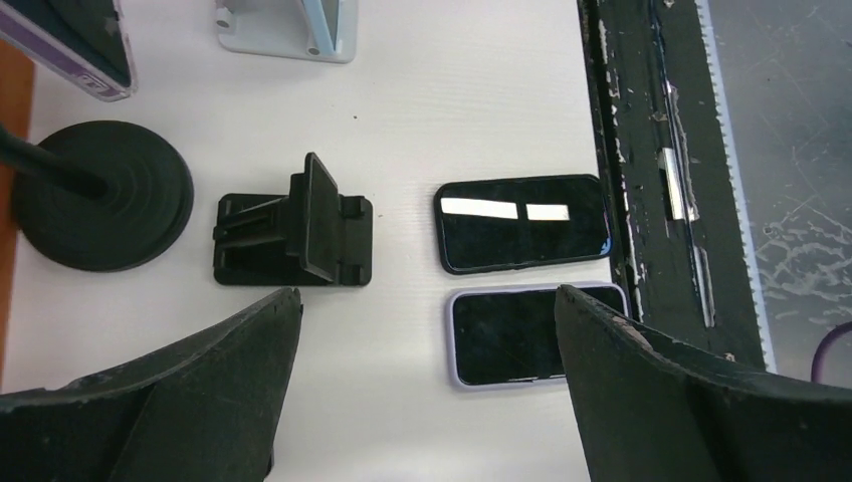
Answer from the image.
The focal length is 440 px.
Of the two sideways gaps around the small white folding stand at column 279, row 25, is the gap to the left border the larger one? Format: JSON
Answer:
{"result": "no"}
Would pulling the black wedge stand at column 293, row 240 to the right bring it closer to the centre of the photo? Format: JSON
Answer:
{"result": "yes"}
